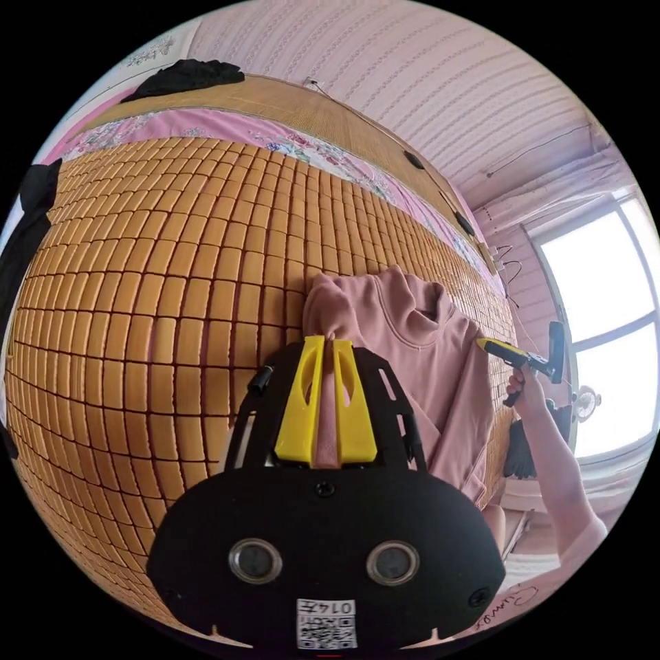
Now determine: pixel (360, 488) or pixel (202, 280), which is farther from the camera? pixel (202, 280)
Now determine: pixel (395, 211) or pixel (410, 202), which is farther from the camera? pixel (410, 202)
Now determine: pixel (289, 203) or pixel (258, 300), which is farther from the camera? pixel (289, 203)
Q: distance between pixel (360, 488) and pixel (182, 240), in cm? Round it. Digits only. 23
30 centimetres — is pixel (182, 240) closer than that to the camera? yes
